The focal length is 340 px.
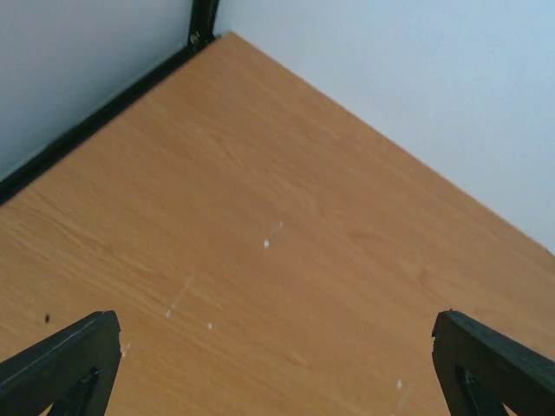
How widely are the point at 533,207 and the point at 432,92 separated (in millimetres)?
252

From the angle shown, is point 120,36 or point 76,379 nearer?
point 76,379

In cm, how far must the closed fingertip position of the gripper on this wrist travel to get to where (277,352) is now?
25.5

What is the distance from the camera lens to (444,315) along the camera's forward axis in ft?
0.305

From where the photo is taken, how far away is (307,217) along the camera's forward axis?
41.7 centimetres

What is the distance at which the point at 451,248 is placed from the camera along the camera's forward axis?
19.06 inches

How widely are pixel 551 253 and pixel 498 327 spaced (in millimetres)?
227

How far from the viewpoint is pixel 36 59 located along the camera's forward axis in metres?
0.309

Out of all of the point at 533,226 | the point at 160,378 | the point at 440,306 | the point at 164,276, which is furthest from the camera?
the point at 533,226

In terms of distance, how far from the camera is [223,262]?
352 millimetres

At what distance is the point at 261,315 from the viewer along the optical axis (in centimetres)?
34.0

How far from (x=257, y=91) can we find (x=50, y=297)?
0.362 meters

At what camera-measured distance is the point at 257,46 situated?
0.538 meters

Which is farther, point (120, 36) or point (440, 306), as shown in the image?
point (440, 306)

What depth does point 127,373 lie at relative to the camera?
0.910 ft

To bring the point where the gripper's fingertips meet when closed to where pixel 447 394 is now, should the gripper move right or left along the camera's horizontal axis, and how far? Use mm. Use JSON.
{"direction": "right", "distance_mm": 47}

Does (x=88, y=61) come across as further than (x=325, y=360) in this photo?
Yes

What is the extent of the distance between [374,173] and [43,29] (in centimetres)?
41.9

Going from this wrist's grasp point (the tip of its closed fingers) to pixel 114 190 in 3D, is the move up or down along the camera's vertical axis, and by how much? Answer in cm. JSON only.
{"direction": "up", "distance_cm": 5.4}

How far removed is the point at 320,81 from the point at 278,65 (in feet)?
0.233

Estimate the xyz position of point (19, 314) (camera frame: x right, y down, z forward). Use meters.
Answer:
(-0.204, 0.084, 0.269)

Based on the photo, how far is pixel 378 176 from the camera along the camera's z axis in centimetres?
50.0

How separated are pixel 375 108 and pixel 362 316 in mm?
319

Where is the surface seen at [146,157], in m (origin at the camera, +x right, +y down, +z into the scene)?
(-0.141, -0.058, 0.376)

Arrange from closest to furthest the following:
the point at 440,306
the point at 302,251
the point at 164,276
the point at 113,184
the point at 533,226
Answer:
the point at 164,276 < the point at 113,184 < the point at 302,251 < the point at 440,306 < the point at 533,226

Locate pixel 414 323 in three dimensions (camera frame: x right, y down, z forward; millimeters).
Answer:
(166, 135, 400)

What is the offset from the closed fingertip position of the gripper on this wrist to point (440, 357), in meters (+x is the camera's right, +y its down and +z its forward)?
(0.047, 0.008, 0.001)
